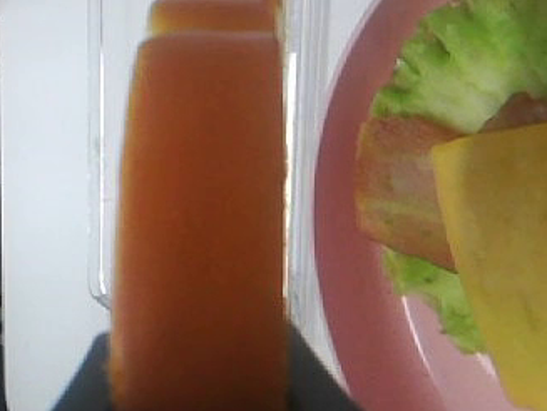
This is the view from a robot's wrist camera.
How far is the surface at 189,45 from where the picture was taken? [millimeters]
91 mm
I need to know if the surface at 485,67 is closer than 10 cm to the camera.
No
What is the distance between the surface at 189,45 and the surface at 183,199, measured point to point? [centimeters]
1.8 cm
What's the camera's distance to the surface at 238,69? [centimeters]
9.0 cm
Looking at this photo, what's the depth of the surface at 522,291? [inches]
9.7 in
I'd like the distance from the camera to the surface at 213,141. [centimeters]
8.6 cm
